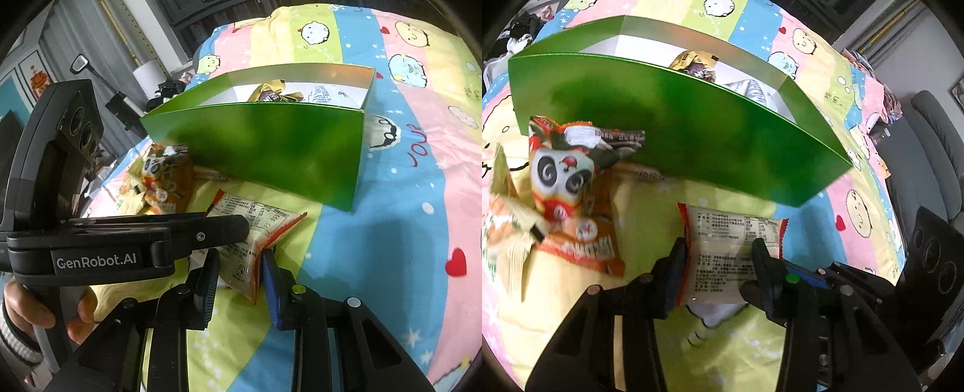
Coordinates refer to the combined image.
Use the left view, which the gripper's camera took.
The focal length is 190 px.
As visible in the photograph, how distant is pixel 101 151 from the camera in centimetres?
174.8

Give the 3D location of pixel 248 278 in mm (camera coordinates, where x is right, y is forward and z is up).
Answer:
(6, 109, -45)

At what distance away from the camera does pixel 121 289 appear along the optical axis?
149 millimetres

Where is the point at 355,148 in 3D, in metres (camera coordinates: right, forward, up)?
(0.058, 0.077, 0.029)

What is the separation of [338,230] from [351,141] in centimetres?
6.9

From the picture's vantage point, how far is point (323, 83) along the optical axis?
0.658ft

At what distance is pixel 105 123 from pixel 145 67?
1.183m

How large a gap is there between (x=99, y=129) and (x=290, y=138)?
0.144 m

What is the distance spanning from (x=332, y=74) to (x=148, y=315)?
0.305 m

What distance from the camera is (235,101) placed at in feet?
1.101

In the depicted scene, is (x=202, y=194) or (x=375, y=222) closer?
(x=375, y=222)

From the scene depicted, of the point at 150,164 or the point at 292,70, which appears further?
the point at 292,70

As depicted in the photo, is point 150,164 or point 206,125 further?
point 150,164

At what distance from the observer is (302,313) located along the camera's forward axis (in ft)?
0.212

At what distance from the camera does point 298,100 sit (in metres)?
0.212

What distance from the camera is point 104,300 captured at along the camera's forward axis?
0.473 feet

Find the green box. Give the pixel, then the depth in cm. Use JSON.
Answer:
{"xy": [270, 151], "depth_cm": 12.2}

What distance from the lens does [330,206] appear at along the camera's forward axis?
132 mm
